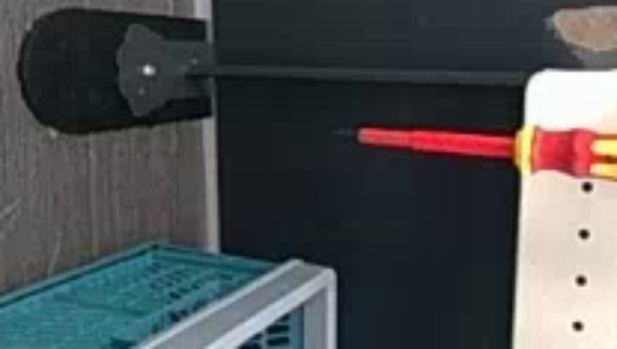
(1) Along the viewing direction, how far away is point x=299, y=13? I need it in mm. Leave out the unit.
Solution: 501
(2) I'm wondering how far point x=120, y=102 is from point x=31, y=189. I need it in mm. Leave out the unit.
Solution: 85
(3) Depth comparison between point x=567, y=141 and point x=120, y=102: which is farther?
Solution: point x=120, y=102
